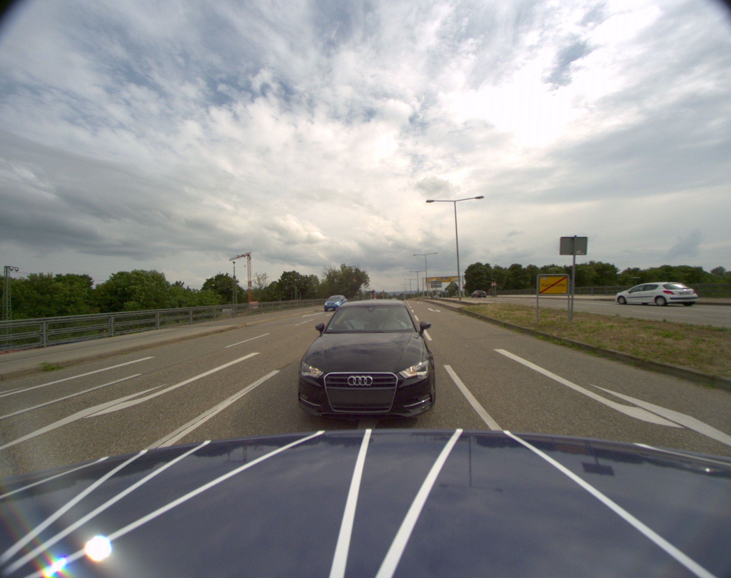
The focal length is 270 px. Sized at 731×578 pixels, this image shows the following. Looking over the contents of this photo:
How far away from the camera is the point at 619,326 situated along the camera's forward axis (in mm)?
7959

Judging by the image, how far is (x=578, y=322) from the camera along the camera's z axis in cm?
937

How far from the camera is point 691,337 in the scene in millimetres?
6120

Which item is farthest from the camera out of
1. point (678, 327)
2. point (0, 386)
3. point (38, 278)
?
point (38, 278)

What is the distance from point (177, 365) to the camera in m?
7.35

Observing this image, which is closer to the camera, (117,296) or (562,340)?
(562,340)

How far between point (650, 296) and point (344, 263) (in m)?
60.8

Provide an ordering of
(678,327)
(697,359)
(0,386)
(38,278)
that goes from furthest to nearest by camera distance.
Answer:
(38,278) > (678,327) > (0,386) > (697,359)

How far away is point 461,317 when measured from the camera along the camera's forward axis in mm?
15668

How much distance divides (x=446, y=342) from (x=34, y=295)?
87193 millimetres

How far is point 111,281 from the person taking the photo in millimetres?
67339

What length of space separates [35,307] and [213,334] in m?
77.2

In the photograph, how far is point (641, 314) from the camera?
39.7ft

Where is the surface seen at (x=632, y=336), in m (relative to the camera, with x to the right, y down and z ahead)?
(6.85, 1.23, 6.75)

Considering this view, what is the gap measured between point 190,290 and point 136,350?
77848mm

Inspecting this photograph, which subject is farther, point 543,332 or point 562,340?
point 543,332

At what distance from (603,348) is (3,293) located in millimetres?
101676

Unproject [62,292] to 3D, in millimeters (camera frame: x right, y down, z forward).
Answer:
(-68557, 839, 61868)

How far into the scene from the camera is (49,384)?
20.4ft

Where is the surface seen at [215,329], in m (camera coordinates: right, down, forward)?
(-7.93, 2.16, 14.35)

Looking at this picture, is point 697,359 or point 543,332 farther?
point 543,332

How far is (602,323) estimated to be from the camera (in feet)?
28.3

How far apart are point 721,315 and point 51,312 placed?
95.9 m
